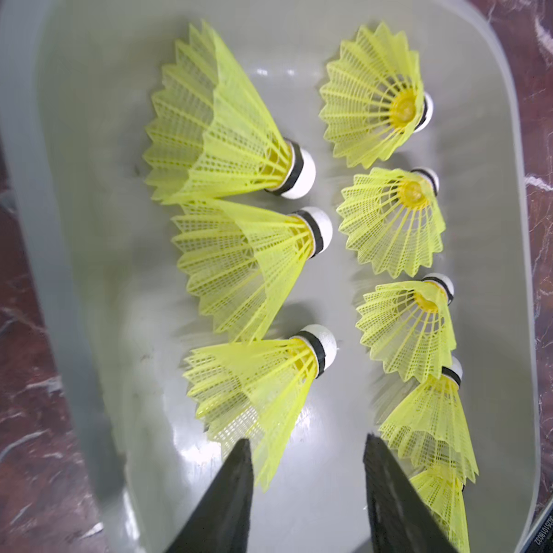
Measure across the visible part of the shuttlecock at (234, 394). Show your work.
True size ≈ 6.1 cm
Edges: (183, 373), (296, 420)
Apparent size = √((296 − 183)² + (420 − 373)²) = 122 px
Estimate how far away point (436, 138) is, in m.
0.236
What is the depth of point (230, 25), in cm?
13.3
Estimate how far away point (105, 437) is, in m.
0.092
